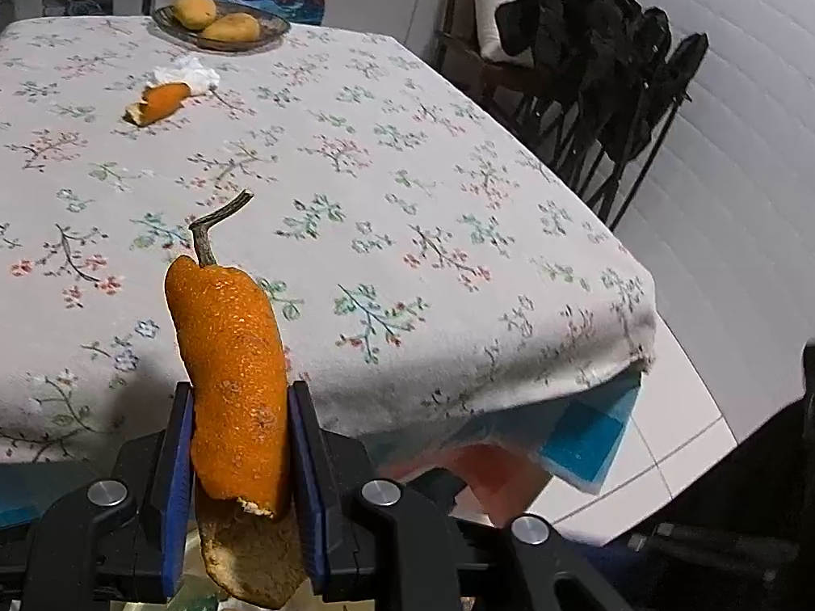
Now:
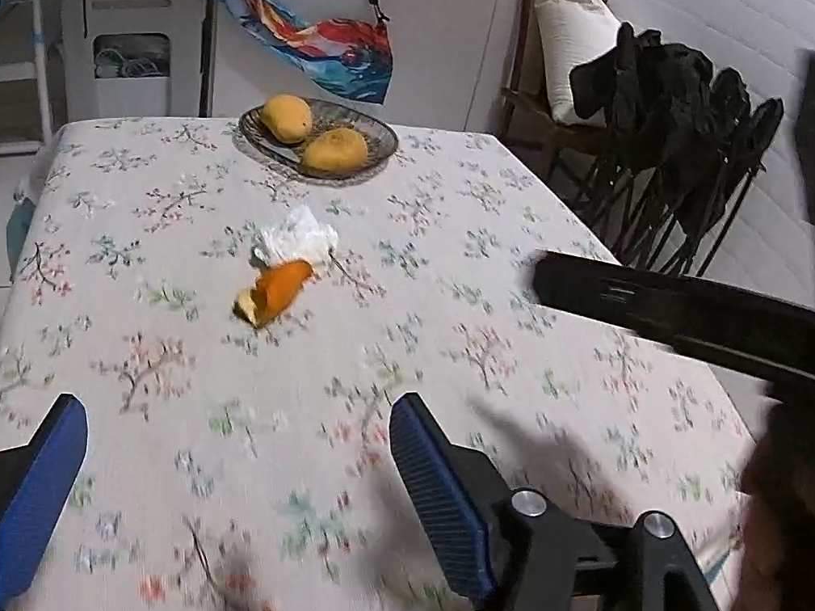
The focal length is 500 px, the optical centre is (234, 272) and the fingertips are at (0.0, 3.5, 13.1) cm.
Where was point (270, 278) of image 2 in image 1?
[153, 94]
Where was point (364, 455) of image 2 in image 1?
[214, 196]
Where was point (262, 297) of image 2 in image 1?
[146, 107]
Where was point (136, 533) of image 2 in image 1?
[17, 235]
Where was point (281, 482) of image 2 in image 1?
[140, 206]
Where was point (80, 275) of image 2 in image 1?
[6, 101]
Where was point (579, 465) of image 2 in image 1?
[428, 230]
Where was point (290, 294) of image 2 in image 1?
[171, 108]
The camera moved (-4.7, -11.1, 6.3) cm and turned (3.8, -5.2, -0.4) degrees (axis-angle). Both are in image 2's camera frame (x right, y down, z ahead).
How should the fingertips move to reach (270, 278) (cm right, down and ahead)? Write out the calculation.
In image 1: (153, 94)
Lens distortion: too large to triangulate
Estimated depth ≈ 28.8 cm
Right of the camera = (x - centre x) * depth / focal length = (270 - 234) * 28.8 / 500 = 2.1 cm
Down from the camera = (y - centre y) * depth / focal length = (278 - 272) * 28.8 / 500 = 0.3 cm
From the fingertips = (right, down, depth) - fingertips = (2.1, 0.3, 28.8) - (0.0, 3.5, 13.1) = (2.1, -3.2, 15.7) cm
Would closing now pinch that exact spot? no
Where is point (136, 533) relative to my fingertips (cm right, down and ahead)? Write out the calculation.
In image 1: (17, 235)
Lens distortion: too large to triangulate
Estimated depth ≈ 18.2 cm
Right of the camera ≈ -4.0 cm
Down from the camera ≈ 10.7 cm
From the fingertips = (right, down, depth) - fingertips = (-4.0, 10.7, 18.2) - (0.0, 3.5, 13.1) = (-4.0, 7.2, 5.1) cm
Would closing now pinch that exact spot? no
